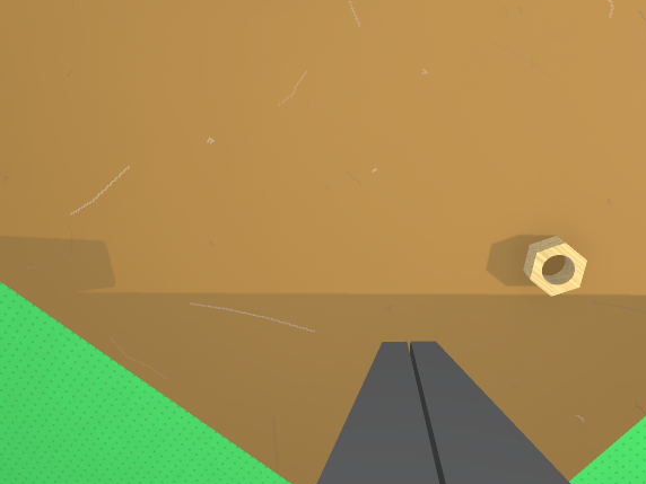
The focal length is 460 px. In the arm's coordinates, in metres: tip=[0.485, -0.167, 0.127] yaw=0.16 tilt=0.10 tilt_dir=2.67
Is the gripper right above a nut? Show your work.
Nut: pixel (562, 276)
Where the gripper would land: (402, 265)
Error right in the picture ≈ 0.053 m
Error up in the picture ≈ -0.002 m
Picture right, in the arm's axes = (cos(yaw), sin(yaw)) = (cos(0.16), sin(0.16)) = (0.987, 0.159)
Picture up, in the arm's axes = (-sin(yaw), cos(yaw)) = (-0.159, 0.987)
Move = error right · picture right + error up · picture up = 0.053 · (0.987, 0.159) + (-0.002) · (-0.159, 0.987) = (0.053, 0.006) m
New position = tip + move = (0.485, -0.167) + (0.053, 0.006) = (0.538, -0.161) m
Length of the move = √(0.053² + 0.006²) = 0.053 m
Lined up (within 0.02 m)? 0.053 ≥ 0.02, so no
